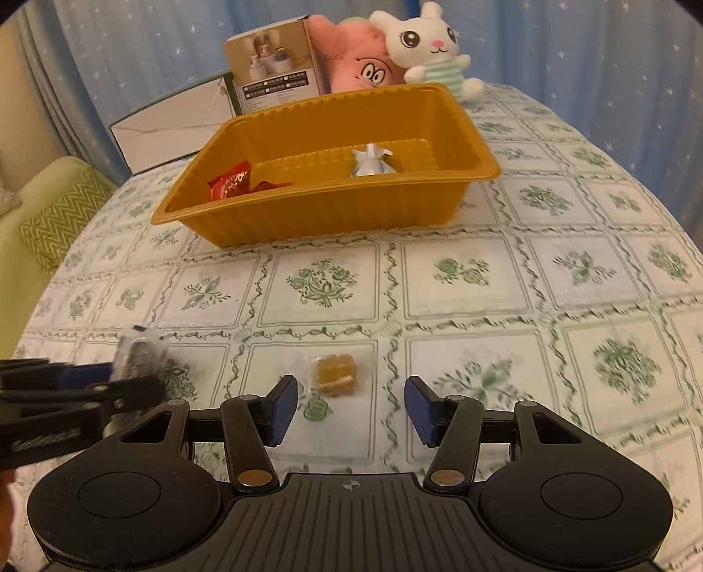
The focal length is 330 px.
In this photo, with respect to the pink plush seen at (356, 57), does the white folder appear left or right? Return JSON.
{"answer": "left"}
Looking at the picture, would you say the white folder is left or right of the small brown wrapped candy? Return JSON.
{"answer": "left"}
With the gripper fingers opening to 0.4 in, is the small brown wrapped candy too wide to fit between them? Return JSON.
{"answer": true}
does moving the small brown wrapped candy to the white folder mean bringing it closer to the camera or farther from the camera? Return JSON.
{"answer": "farther"}
To reach the small brown wrapped candy, which vertical direction in the picture must the white folder travel? Return JSON.
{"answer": "down"}
